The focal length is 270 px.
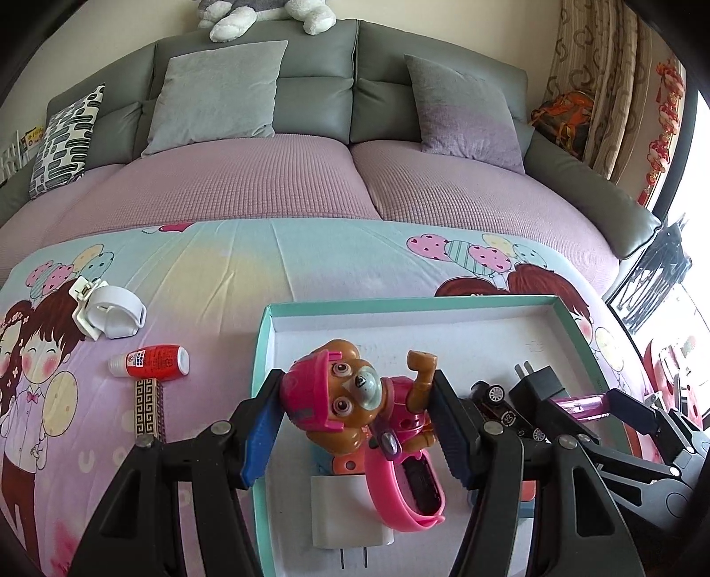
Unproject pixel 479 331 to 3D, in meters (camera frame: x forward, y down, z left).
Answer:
(0.229, 0.024, -0.115)

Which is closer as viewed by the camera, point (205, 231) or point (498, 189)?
point (205, 231)

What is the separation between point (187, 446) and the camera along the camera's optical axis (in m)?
0.066

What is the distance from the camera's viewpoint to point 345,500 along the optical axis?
11.2 centimetres

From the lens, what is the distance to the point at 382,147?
2.247 ft

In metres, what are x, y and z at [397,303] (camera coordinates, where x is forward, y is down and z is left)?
(0.209, -0.001, -0.034)

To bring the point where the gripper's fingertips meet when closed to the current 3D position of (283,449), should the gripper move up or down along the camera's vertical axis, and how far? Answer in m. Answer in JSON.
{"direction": "down", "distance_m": 0.055}

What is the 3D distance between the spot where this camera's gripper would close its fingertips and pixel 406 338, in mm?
96

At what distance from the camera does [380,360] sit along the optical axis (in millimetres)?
200

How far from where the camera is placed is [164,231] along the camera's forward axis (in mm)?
289

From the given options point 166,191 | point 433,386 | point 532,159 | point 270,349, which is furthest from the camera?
point 532,159

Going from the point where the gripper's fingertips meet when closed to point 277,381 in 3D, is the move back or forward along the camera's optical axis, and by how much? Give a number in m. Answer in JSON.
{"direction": "back", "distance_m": 0.028}

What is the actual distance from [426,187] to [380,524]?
508mm

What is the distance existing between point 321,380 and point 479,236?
0.356 m

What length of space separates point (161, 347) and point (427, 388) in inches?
7.23

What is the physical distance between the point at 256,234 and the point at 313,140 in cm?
52.6

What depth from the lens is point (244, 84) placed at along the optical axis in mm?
526

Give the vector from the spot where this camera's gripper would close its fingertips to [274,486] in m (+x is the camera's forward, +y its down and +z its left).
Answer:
(0.003, 0.074, 0.048)

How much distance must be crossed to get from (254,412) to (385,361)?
13.0 cm

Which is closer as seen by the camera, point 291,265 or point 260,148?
point 291,265

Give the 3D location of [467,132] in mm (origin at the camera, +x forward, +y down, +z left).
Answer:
(639, -517, -340)

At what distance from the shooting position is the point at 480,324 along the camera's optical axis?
0.770 feet

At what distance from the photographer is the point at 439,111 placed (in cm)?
61.8

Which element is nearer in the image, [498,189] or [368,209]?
[368,209]

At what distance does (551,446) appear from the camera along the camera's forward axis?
2.45 inches

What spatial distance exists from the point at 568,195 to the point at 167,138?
1278 mm

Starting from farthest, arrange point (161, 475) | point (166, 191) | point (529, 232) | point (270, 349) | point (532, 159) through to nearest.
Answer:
point (532, 159) → point (529, 232) → point (166, 191) → point (270, 349) → point (161, 475)
